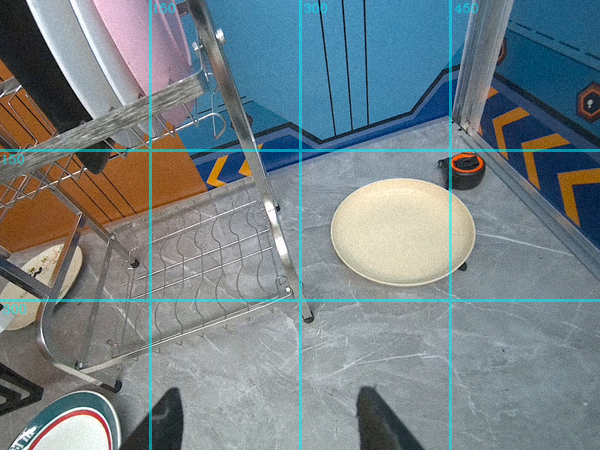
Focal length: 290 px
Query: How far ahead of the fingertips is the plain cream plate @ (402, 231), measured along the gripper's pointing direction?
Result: Around 34.6 cm
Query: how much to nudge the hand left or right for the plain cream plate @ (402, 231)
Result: Right 21.7 cm
